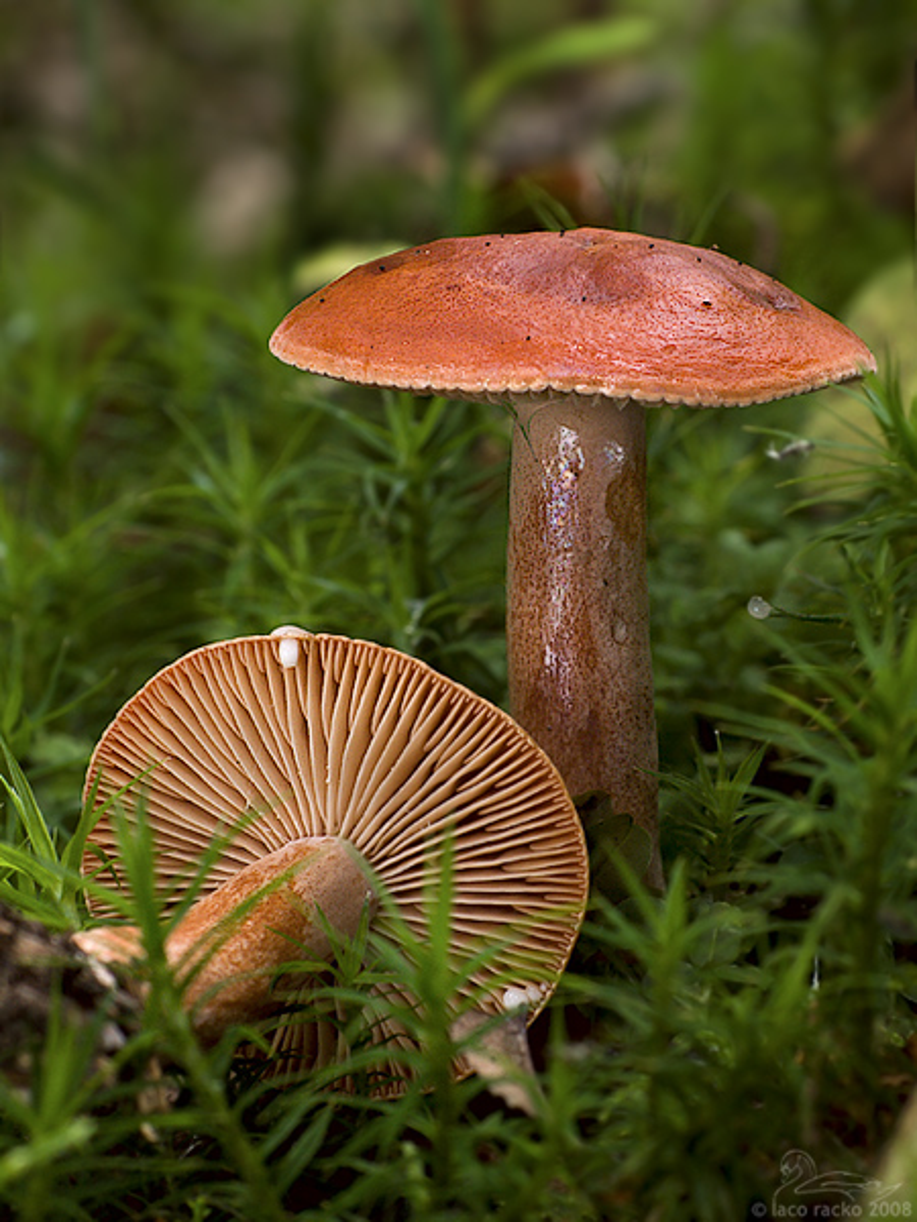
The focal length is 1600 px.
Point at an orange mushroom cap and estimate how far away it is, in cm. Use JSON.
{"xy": [569, 322], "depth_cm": 18.2}
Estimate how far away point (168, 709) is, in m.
0.20
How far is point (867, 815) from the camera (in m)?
0.16
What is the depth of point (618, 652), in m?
0.21
